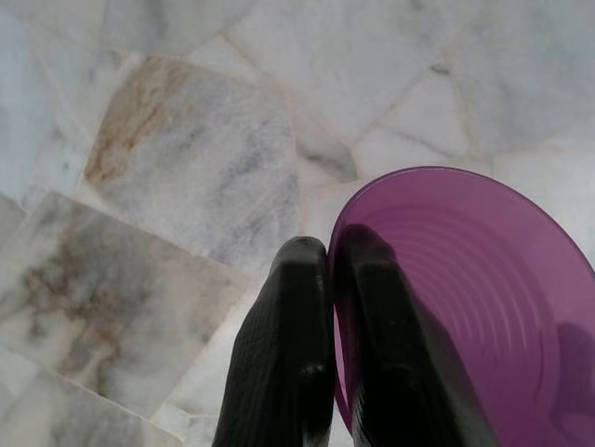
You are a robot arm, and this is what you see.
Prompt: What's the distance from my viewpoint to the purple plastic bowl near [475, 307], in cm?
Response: about 12.8 centimeters

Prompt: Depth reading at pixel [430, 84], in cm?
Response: about 66.4 centimeters

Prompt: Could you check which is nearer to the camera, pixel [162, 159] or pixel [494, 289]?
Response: pixel [494, 289]

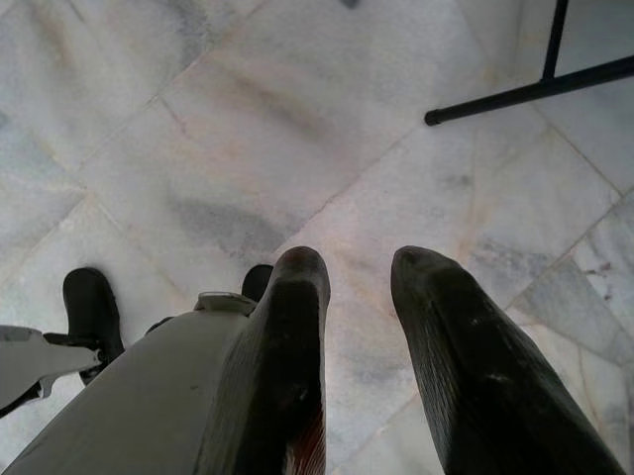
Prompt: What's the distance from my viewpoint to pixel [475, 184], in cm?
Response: about 67.2 centimeters

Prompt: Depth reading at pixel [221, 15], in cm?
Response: about 67.3 centimeters

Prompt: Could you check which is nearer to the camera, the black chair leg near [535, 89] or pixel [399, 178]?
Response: the black chair leg near [535, 89]

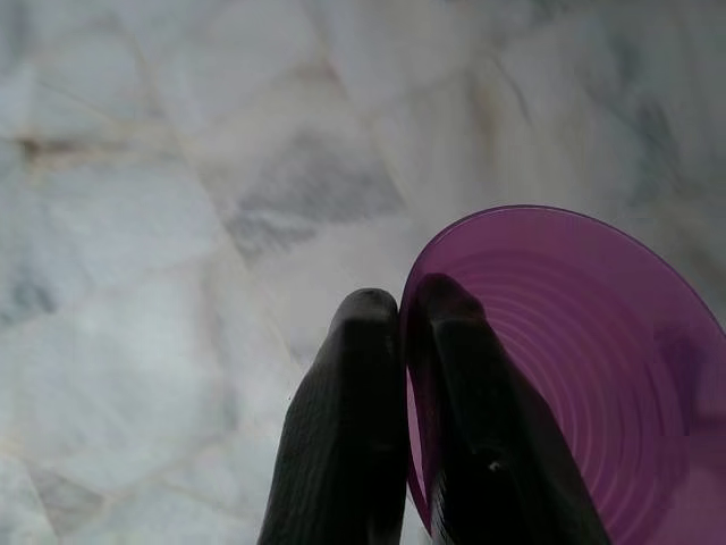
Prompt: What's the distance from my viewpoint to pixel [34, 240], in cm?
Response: about 78.0 centimeters

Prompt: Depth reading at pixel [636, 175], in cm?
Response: about 73.8 centimeters

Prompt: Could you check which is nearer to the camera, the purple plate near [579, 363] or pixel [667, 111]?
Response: the purple plate near [579, 363]

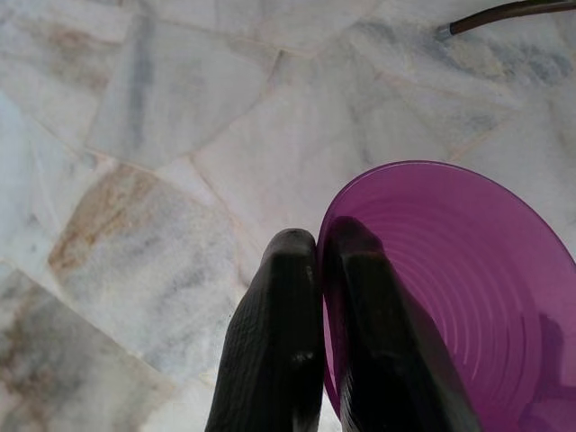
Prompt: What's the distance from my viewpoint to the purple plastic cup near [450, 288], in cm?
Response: about 13.5 centimeters

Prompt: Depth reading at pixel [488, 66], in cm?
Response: about 67.8 centimeters

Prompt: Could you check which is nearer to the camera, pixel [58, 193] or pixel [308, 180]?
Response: pixel [308, 180]

